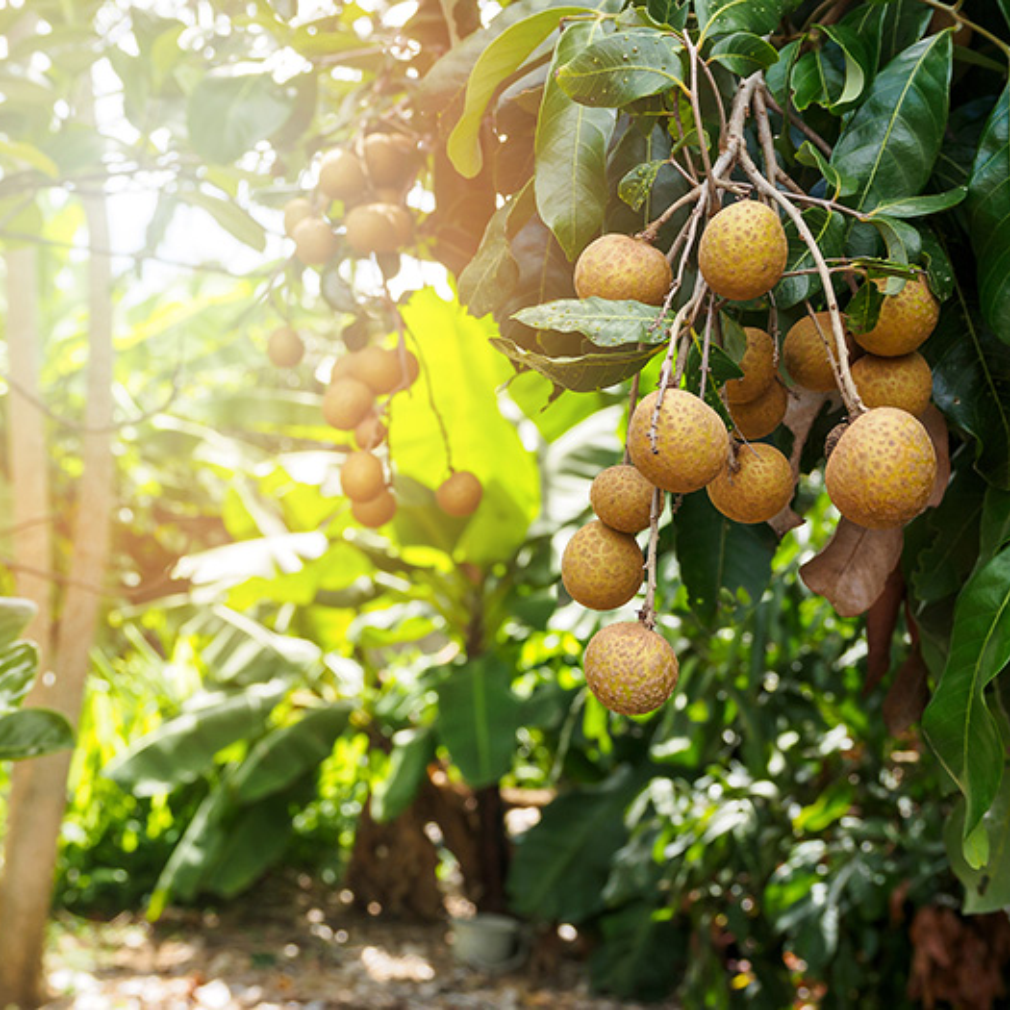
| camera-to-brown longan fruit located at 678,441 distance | 36.2 centimetres |
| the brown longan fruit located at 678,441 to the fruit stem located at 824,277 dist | 5.1 centimetres |
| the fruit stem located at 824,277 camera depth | 35.7 centimetres |
